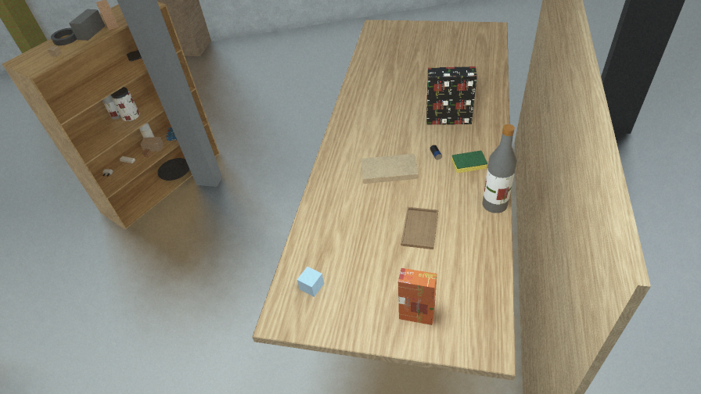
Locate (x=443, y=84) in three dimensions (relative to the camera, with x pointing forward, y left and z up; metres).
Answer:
(1.725, -0.316, 0.383)

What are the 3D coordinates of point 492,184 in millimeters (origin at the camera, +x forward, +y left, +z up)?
(1466, -411, 35)

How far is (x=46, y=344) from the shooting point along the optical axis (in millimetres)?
2174

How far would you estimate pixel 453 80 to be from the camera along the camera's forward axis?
1.709 meters

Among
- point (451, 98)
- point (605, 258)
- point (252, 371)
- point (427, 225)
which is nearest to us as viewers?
point (605, 258)

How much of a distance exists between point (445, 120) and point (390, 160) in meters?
0.290

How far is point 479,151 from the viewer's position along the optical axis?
5.573 ft

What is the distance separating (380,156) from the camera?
172.4 centimetres

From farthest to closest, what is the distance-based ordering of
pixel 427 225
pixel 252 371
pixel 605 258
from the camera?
1. pixel 252 371
2. pixel 427 225
3. pixel 605 258

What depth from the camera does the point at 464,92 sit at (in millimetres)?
1741

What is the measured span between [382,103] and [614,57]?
1.314 m

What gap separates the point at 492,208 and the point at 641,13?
146.8cm

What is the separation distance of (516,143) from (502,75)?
75.5cm

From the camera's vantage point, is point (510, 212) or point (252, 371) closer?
point (510, 212)

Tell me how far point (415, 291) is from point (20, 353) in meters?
1.876

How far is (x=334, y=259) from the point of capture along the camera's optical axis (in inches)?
57.93

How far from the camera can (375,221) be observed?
61.29 inches

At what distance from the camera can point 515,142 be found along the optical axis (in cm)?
277.8

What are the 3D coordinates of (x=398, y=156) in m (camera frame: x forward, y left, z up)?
(1.716, -0.163, 0.137)

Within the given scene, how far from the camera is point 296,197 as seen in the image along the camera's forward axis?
8.714ft

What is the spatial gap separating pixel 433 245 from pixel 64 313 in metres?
1.771

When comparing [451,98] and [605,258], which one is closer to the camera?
[605,258]
